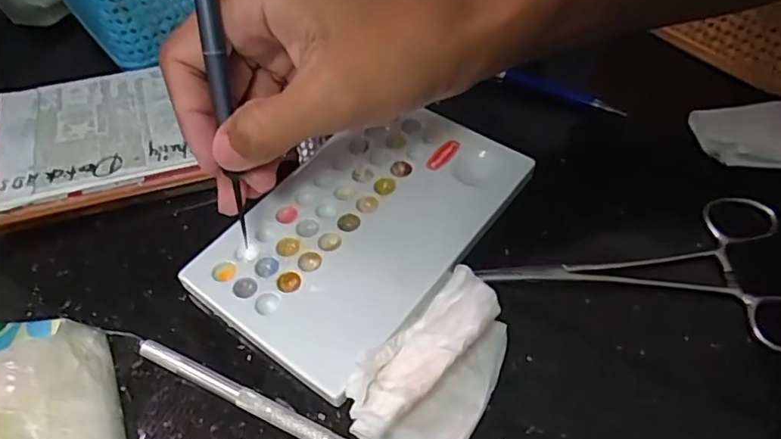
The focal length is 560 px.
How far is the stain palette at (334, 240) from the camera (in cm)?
26.1
